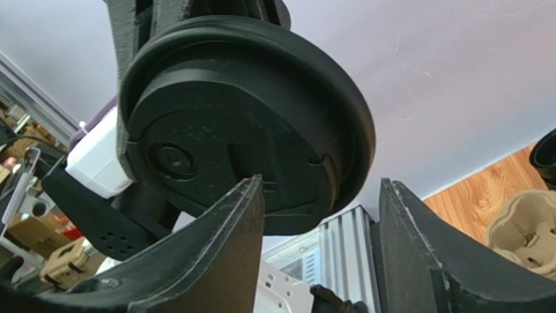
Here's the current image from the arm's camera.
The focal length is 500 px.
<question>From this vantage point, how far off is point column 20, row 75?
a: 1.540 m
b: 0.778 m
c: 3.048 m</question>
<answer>b</answer>
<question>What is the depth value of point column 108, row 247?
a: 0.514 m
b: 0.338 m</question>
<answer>a</answer>
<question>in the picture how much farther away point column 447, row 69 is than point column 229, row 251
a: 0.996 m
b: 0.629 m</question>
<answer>b</answer>
